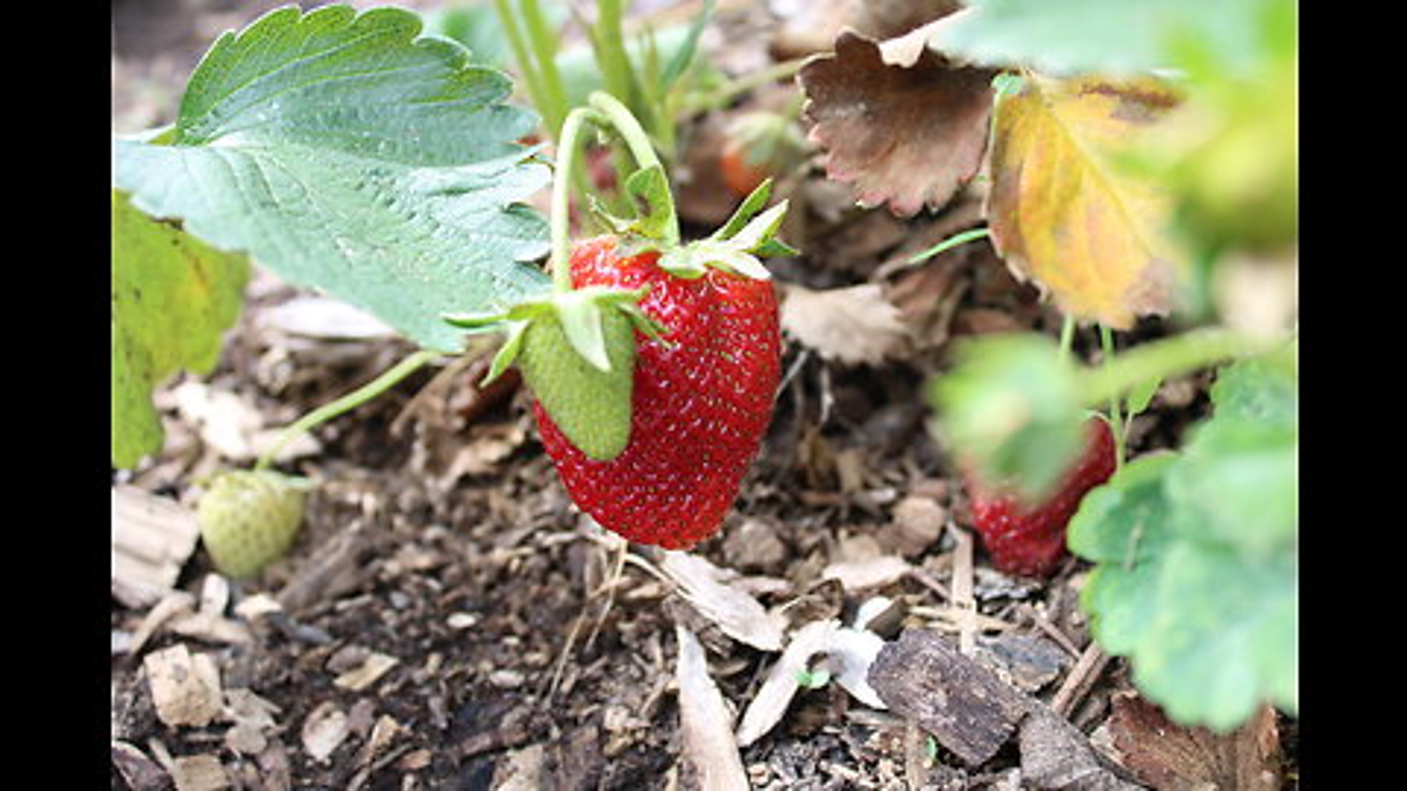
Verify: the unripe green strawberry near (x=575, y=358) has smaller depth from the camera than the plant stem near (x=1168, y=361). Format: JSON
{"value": false}
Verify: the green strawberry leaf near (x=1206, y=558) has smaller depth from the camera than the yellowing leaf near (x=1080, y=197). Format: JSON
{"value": true}
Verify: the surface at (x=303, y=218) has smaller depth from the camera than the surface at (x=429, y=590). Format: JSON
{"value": true}
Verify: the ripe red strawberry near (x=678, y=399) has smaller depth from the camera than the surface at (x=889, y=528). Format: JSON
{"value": true}
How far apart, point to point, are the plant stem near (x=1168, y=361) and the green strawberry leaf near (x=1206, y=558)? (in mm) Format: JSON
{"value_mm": 34}
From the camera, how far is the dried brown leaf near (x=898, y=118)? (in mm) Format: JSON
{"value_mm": 383}
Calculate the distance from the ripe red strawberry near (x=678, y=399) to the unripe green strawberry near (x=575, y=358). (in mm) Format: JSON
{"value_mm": 27}
